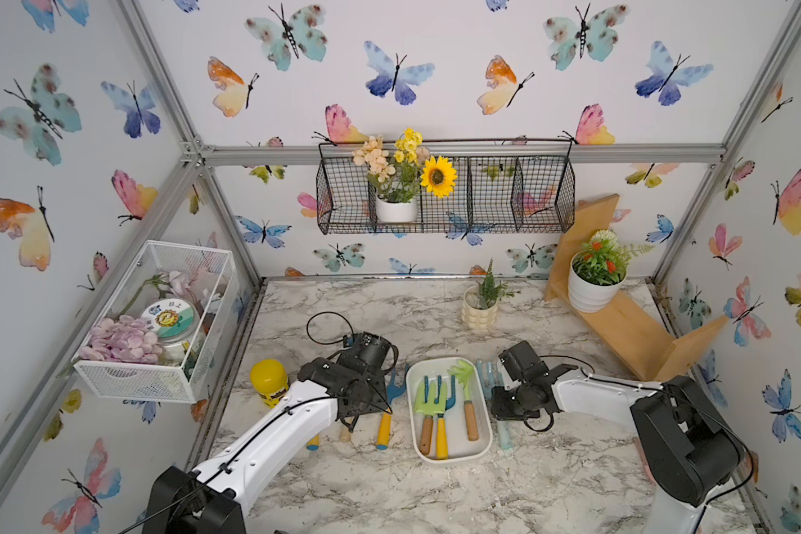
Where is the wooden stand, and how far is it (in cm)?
(631, 330), 103.3 cm
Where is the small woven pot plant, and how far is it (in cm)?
(480, 303), 104.4 cm
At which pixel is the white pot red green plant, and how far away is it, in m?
(595, 277), 0.967 m
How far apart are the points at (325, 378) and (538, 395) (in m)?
0.350
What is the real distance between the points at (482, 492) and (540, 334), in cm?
44.0
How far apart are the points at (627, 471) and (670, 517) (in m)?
0.329
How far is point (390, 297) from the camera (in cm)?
119.7
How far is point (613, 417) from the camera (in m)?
0.592
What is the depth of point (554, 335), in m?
1.110
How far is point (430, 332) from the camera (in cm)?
112.2
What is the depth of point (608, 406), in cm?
59.4
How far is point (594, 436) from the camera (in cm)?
93.4
